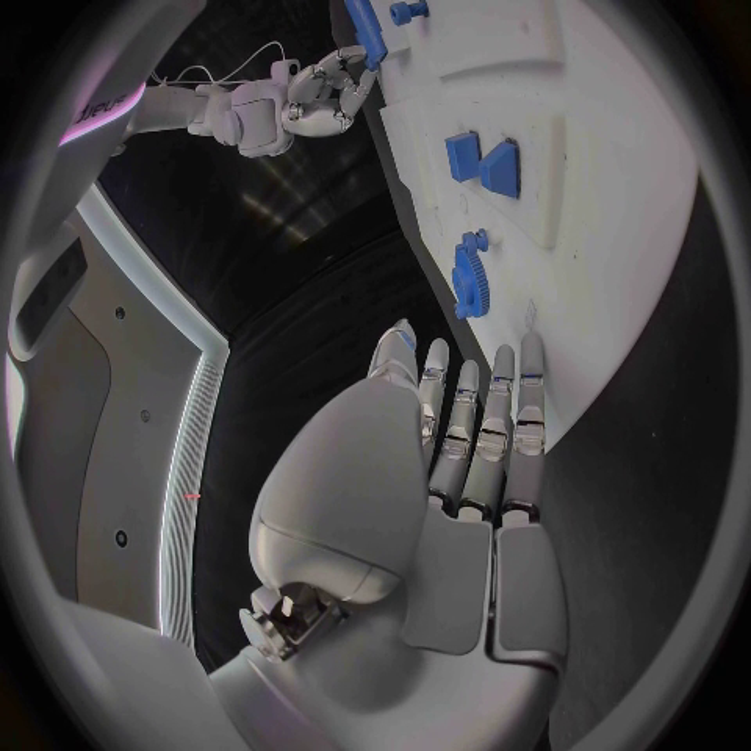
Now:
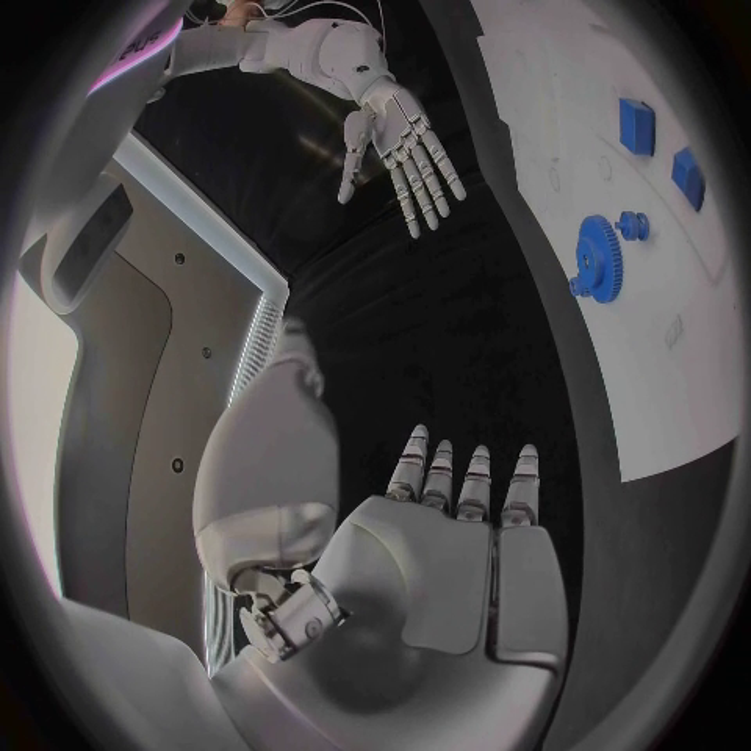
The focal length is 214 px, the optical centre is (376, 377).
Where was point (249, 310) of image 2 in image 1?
[188, 371]
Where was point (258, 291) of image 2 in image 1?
[198, 351]
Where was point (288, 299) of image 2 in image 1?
[229, 358]
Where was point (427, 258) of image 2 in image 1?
[356, 311]
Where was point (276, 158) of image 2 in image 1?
[217, 217]
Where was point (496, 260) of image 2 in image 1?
[419, 305]
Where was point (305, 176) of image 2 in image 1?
[244, 235]
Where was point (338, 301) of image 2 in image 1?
[275, 358]
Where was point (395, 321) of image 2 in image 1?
[328, 373]
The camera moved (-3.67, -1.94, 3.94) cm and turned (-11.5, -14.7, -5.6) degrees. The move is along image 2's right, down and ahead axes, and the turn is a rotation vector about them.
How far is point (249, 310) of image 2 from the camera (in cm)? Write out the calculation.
In image 1: (188, 371)
Lens distortion: too large to triangulate
Depth by eye ≈ 123.9 cm
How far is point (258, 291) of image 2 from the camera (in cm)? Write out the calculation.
In image 1: (198, 351)
Lens distortion: too large to triangulate
Depth by eye ≈ 128.7 cm
